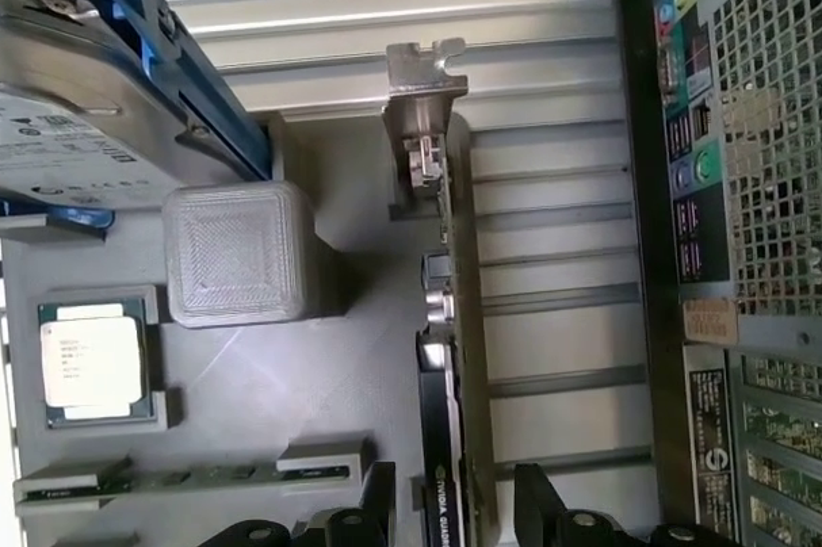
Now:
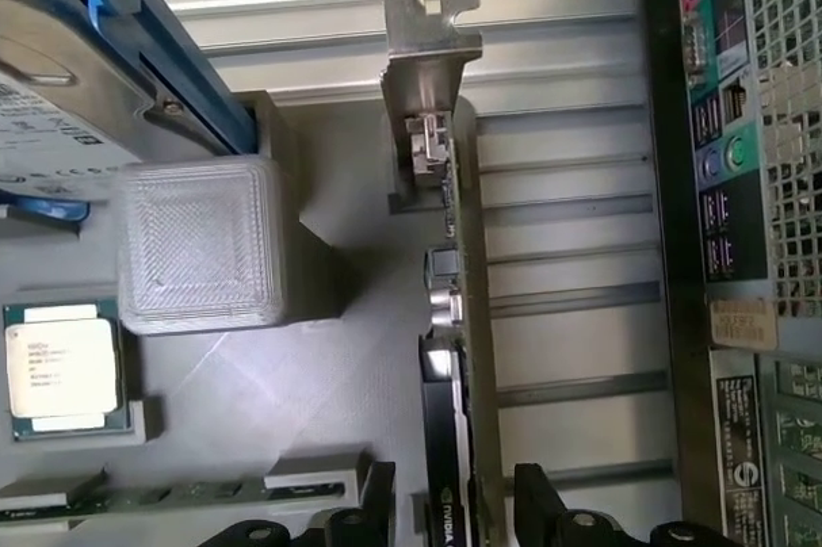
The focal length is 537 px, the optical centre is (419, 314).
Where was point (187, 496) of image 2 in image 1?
[206, 478]
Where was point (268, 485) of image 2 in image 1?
[280, 468]
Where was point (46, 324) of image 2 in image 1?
[77, 321]
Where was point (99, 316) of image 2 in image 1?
[125, 314]
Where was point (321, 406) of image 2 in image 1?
[327, 397]
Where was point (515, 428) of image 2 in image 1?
[505, 418]
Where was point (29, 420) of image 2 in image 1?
[61, 409]
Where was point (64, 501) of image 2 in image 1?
[94, 482]
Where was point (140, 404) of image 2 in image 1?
[162, 394]
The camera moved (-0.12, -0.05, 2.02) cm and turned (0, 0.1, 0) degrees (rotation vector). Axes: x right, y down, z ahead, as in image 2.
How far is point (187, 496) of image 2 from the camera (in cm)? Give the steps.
Match in image 1: (206, 478)
Lens distortion: small
Corrected for the turn = (206, 478) rotated by (0, -0.1, 0) degrees = (205, 478)
Parallax in x = 205 - 187 = 18 px
Pixels from centre = 205 - 419 = -214 px
Depth = (focal length · move right - pixels from centre · move ahead) / parallax = (537 · (-0.12) - (-214) · 2.02) / 18 = (-64.44 - (-432.28)) / 18 = 367.84 / 18 = 20.4 cm
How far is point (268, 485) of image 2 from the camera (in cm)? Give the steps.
Match in image 1: (280, 468)
Lens distortion: small
Corrected for the turn = (280, 468) rotated by (0, -0.1, 0) degrees = (279, 468)
Parallax in y = 468 - 485 = -17 px
Pixels from centre = 468 - 314 = 154 px
Depth = (focal length · move down - pixels from centre · move ahead) / parallax = (537 · (-0.05) - 154 · 2.02) / (-17) = (-26.85 - 311.08) / (-17) = -337.93 / (-17) = 19.9 cm
